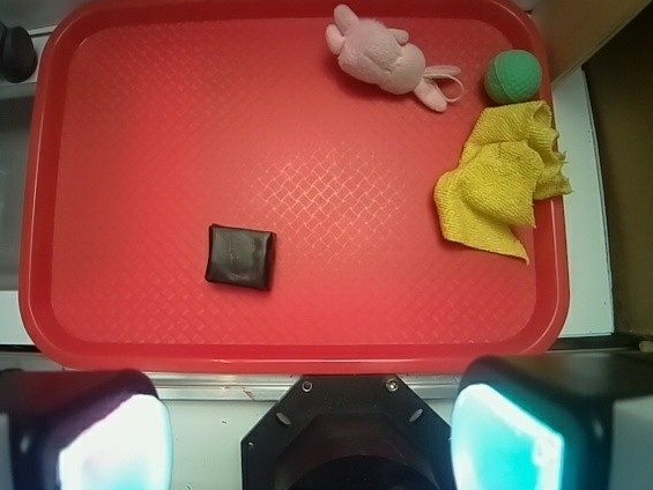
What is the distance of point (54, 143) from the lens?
0.289m

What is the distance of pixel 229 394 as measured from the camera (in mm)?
286

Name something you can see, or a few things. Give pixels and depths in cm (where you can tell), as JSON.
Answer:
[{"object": "bright yellow terry cloth", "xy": [502, 182], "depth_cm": 27.8}, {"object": "small green ball", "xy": [511, 75], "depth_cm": 28.3}, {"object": "pink plush bunny", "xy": [383, 60], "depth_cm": 27.9}, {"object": "big red textured plastic tray", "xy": [289, 349]}]

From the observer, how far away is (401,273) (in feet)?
0.969

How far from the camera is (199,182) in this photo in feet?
0.964

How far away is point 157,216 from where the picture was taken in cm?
28.8

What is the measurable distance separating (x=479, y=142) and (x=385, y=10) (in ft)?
0.444

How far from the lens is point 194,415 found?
0.927 feet

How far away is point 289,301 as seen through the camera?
0.942 ft

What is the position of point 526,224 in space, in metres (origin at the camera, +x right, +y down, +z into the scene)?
(0.144, -0.015, 0.281)

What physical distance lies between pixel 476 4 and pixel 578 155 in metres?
0.151

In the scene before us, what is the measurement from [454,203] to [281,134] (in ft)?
0.468

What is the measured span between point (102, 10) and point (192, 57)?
88mm

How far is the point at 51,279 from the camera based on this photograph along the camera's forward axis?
27.7 centimetres

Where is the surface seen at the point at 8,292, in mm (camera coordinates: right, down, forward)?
(-269, 40, 289)
